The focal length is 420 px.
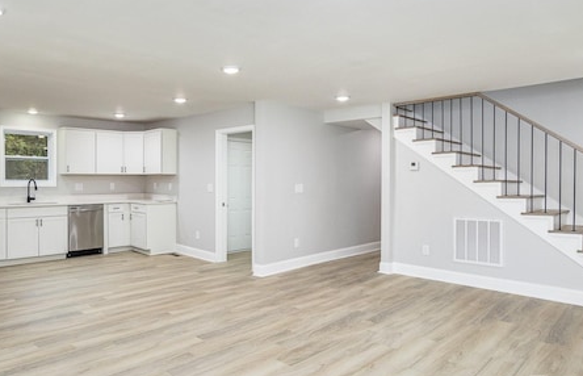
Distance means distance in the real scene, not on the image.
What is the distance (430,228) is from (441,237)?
193 mm

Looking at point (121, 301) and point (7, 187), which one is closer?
point (121, 301)

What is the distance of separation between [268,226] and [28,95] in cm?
362

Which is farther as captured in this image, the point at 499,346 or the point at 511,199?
the point at 511,199

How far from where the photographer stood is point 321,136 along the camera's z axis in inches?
263

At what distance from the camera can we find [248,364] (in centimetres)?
302

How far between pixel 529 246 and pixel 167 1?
4.73 meters

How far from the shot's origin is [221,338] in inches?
137

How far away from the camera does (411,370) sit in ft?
10.1

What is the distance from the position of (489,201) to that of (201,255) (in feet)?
13.9

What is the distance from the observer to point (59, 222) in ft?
21.1

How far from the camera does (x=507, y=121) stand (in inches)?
240

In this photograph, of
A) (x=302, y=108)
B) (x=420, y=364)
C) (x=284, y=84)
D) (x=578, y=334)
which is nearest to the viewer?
(x=420, y=364)

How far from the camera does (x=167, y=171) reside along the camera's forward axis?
7173 mm

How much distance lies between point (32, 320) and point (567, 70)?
5.74 m

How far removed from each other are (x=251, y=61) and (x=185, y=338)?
8.16 ft

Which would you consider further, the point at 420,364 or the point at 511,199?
the point at 511,199

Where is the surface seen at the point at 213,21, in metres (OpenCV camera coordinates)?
(-0.54, -1.14, 2.80)

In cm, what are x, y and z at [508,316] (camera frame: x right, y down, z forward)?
(208, 124, 435)

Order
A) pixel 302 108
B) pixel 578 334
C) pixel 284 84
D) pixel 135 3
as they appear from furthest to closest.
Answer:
pixel 302 108
pixel 284 84
pixel 578 334
pixel 135 3

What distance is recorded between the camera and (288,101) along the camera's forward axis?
230 inches

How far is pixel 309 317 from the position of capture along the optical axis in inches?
161

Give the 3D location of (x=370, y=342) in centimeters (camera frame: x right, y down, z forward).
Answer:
(63, 126, 353)
